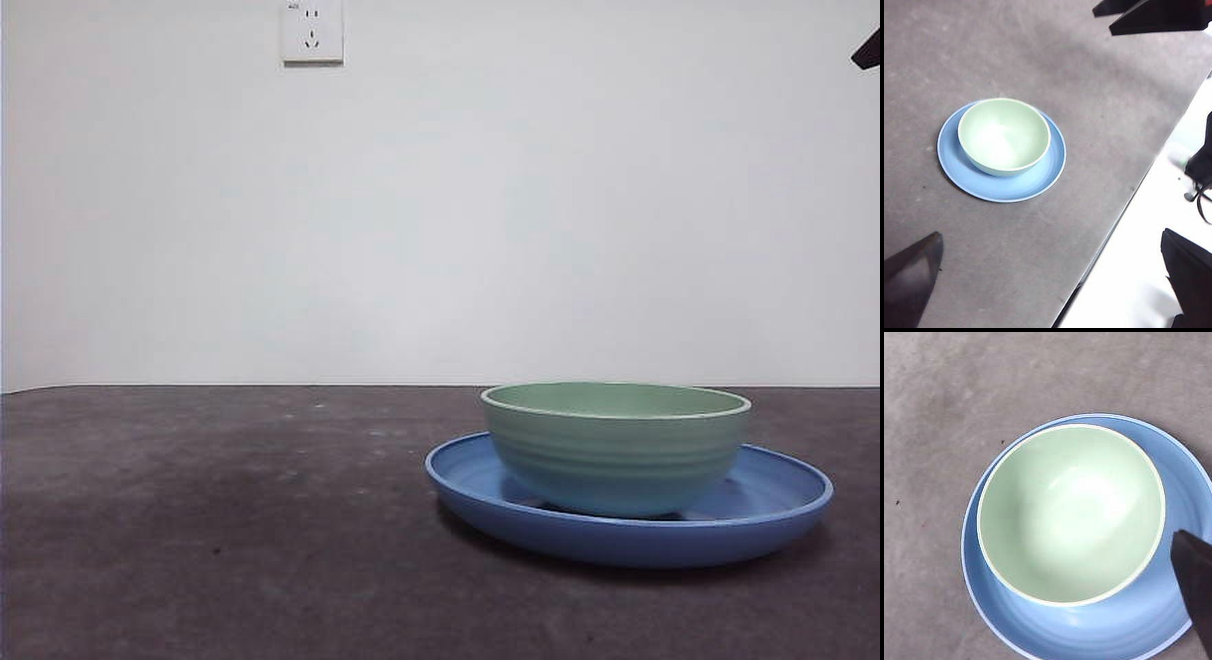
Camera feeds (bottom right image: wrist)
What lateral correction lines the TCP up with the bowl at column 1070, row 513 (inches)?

Just about 2.1 inches to the right.

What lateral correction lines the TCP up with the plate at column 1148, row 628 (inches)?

Just about 3.8 inches to the right.

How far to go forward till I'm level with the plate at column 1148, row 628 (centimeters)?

It's 13.7 centimeters.

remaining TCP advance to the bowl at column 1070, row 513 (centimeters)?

22.1 centimeters more.

